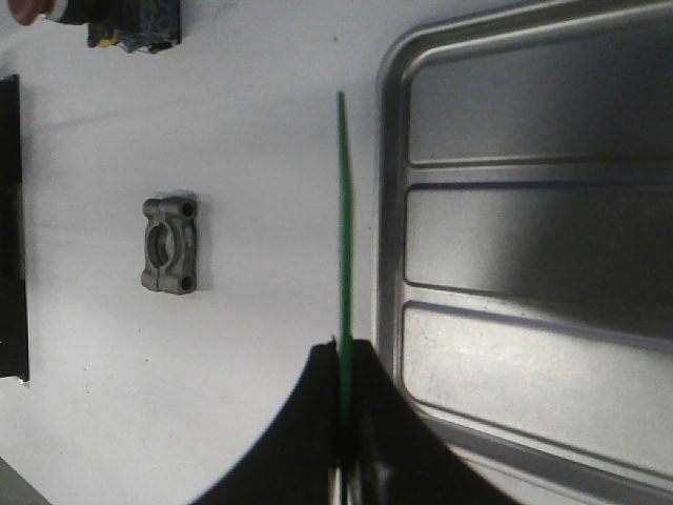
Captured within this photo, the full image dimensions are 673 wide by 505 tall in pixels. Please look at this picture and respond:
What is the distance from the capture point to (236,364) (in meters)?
0.27

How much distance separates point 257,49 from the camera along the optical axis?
24.6 centimetres

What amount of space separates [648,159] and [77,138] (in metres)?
0.36

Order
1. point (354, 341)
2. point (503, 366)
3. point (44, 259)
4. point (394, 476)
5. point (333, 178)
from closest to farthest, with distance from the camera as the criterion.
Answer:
point (394, 476) < point (354, 341) < point (503, 366) < point (333, 178) < point (44, 259)

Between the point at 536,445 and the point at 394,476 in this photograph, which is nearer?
the point at 394,476

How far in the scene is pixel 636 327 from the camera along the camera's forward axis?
14.6cm

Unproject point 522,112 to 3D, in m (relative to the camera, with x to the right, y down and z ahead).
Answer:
(0.059, -0.040, 0.164)

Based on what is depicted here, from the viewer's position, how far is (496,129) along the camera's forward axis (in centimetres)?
16.9

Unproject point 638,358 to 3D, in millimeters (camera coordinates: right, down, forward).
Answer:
(85, 33, 146)

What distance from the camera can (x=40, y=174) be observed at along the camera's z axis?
0.42 metres

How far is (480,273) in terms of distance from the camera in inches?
6.87

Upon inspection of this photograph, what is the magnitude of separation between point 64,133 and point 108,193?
0.08m

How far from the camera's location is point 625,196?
146 mm

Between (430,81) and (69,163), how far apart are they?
1.002 ft

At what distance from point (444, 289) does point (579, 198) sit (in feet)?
0.18

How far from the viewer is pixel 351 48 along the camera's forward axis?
210 mm

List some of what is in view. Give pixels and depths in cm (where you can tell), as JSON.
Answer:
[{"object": "circuit board", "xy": [344, 221]}, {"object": "tray", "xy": [526, 242], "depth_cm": 16.4}]

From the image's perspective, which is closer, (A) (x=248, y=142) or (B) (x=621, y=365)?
(B) (x=621, y=365)
